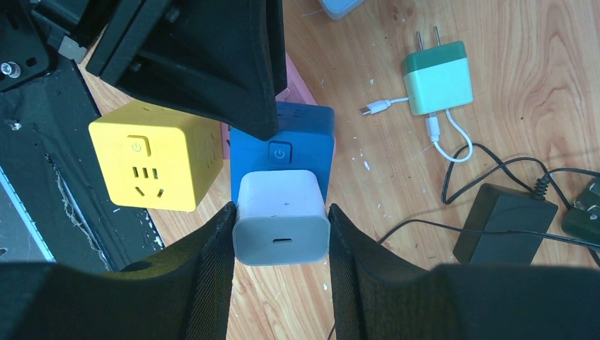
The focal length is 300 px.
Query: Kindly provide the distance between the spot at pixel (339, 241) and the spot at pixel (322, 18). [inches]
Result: about 7.9 in
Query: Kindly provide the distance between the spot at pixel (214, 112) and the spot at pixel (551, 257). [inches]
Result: about 12.2 in
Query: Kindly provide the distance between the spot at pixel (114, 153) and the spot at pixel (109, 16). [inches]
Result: about 3.8 in
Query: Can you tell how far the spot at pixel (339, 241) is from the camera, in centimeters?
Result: about 9.9 cm
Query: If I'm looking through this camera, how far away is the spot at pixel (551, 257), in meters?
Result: about 0.267 m
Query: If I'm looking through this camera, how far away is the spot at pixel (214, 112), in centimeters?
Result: about 14.3 cm
